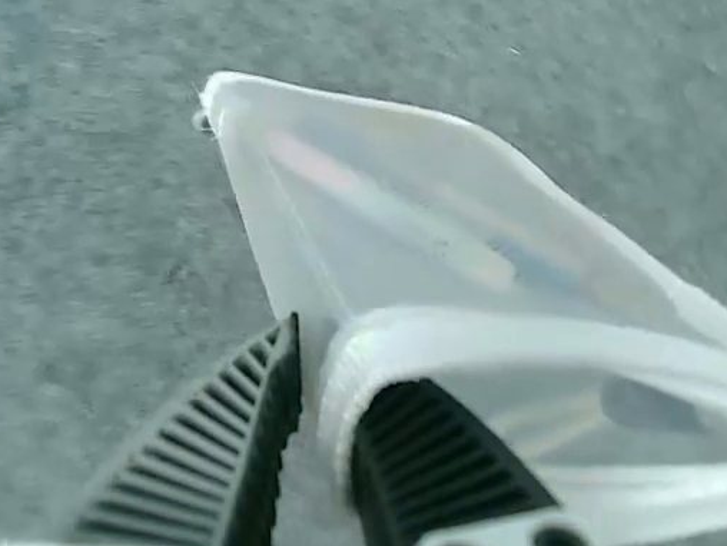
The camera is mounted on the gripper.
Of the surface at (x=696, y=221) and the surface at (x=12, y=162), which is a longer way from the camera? surface at (x=696, y=221)
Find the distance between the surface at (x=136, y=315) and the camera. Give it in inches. 9.6
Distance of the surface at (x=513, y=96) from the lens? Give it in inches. 11.4
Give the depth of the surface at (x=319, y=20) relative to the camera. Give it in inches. 11.0
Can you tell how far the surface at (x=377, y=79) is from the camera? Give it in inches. 11.0
